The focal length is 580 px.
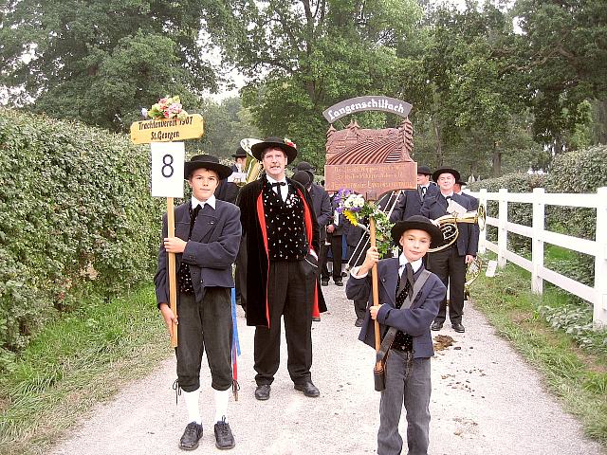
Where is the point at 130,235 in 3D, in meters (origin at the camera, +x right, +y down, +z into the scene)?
(-2.38, 0.11, 7.97)

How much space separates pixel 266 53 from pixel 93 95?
1348cm

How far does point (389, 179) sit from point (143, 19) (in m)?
27.1

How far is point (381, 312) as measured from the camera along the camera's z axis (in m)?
3.50

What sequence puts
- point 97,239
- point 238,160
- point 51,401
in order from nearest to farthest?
point 51,401 < point 97,239 < point 238,160

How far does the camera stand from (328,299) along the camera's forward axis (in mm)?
9156

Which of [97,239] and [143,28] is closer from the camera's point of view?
[97,239]

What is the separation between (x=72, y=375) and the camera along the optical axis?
5121mm

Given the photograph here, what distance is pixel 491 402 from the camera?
4641 mm

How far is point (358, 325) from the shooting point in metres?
7.27

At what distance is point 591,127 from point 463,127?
826 inches

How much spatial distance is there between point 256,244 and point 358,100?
73.4 inches

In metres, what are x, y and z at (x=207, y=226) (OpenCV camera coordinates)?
(-0.66, -0.01, 3.94)

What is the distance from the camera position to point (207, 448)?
385 cm

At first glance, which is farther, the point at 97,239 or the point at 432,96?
the point at 432,96

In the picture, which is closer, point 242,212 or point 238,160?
point 242,212

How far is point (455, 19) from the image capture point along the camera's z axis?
24812 millimetres

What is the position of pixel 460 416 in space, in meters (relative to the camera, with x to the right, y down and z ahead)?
(1.18, 1.43, 4.36)

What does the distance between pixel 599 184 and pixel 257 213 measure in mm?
5016

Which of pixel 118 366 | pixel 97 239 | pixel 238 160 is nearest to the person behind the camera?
pixel 118 366

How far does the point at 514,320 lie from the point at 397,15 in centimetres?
3307

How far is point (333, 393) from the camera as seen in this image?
4.89m

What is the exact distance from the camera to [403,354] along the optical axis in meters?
3.51
